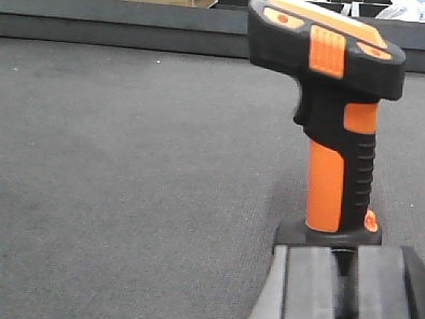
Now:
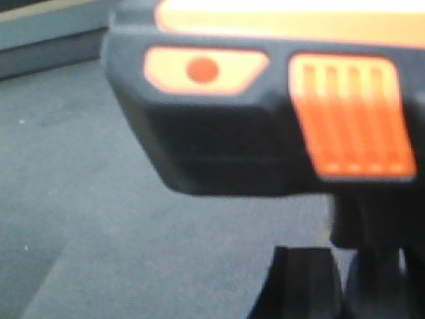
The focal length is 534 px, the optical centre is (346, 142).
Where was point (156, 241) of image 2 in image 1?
[139, 159]
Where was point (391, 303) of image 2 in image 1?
on the gripper
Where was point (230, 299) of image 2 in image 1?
[191, 194]
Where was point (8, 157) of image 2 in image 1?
[7, 89]
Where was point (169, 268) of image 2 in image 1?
[149, 173]
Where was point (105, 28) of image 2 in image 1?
[97, 21]
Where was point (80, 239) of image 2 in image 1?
[78, 147]
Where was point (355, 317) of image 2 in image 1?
on the gripper
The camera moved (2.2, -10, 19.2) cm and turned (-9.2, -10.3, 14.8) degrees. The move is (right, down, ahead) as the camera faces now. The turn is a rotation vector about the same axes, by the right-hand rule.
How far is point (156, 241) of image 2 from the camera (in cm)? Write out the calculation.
Same point in image 1: (139, 159)
Lens distortion: small
Without the rotation = (139, 159) rotated by (9.2, 10.3, -14.8) degrees = (242, 113)
Parallax in y = 113 − 241 = -128 px
Pixels from centre = 113 − 142 = -29 px
Depth = (focal length × move down − pixels from centre × move ahead) ÷ parallax = (534 × (-10) − (-29) × 19.2) ÷ (-128) = (-5340 − (-556.8)) ÷ (-128) = -4783.2 ÷ (-128) = 37.4 cm
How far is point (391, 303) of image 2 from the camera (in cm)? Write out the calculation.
Same point in image 1: it moves with the camera, so can't triangulate
Depth ≈ 9.3 cm
